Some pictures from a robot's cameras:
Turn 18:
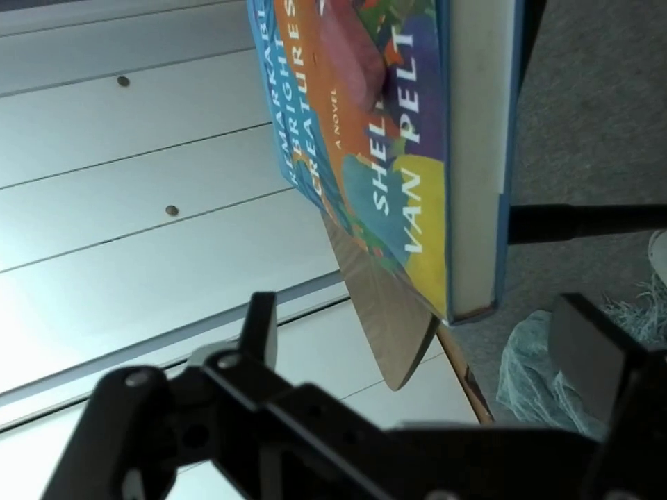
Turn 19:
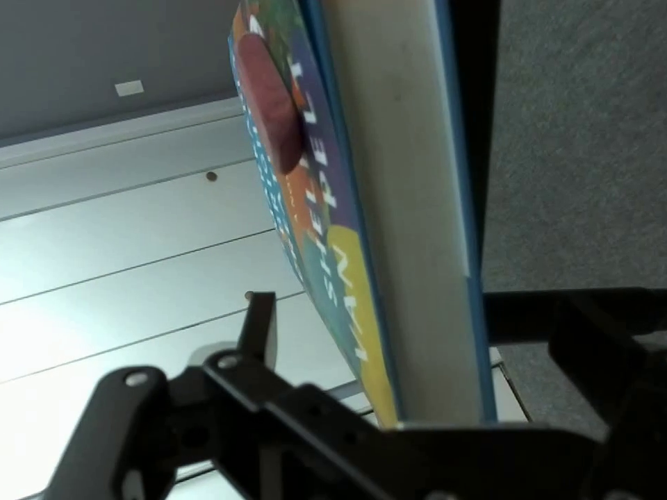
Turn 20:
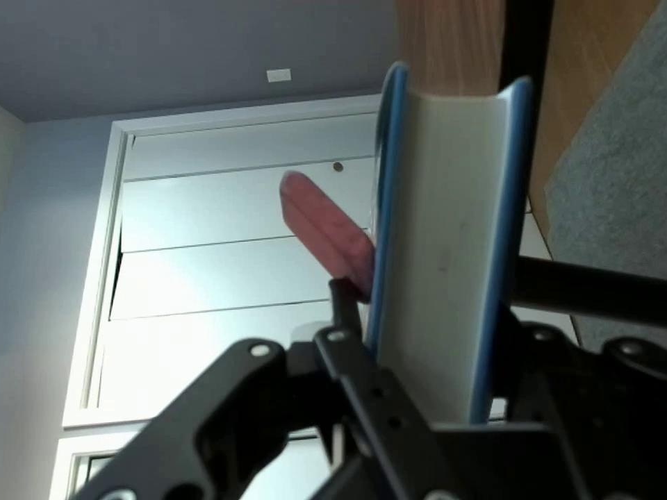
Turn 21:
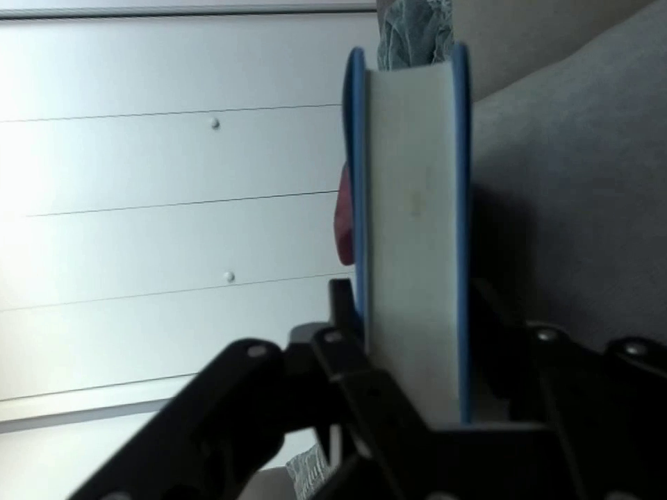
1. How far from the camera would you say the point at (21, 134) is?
2.00 meters
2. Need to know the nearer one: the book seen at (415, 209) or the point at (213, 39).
The book seen at (415, 209)
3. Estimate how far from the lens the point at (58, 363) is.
2.15 meters
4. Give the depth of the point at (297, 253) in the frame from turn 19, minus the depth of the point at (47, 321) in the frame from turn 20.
-1.99 meters
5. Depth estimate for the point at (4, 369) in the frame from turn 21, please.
2.10 meters
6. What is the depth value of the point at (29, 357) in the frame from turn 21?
2.12 meters
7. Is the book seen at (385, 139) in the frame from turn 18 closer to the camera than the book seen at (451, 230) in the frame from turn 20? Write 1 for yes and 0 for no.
0
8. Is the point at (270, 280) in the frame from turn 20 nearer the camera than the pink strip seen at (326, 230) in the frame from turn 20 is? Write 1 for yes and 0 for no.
0
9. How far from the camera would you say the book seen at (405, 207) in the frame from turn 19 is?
0.13 meters
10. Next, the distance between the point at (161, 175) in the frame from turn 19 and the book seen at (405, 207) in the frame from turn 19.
2.66 meters
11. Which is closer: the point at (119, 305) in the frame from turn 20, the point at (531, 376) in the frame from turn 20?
The point at (531, 376) in the frame from turn 20
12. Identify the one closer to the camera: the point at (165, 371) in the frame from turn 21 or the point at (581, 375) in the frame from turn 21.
The point at (581, 375) in the frame from turn 21
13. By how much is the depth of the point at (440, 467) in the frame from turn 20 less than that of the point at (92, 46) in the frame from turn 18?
2.40 meters
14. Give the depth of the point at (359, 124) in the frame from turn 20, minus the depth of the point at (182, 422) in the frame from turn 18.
2.81 meters
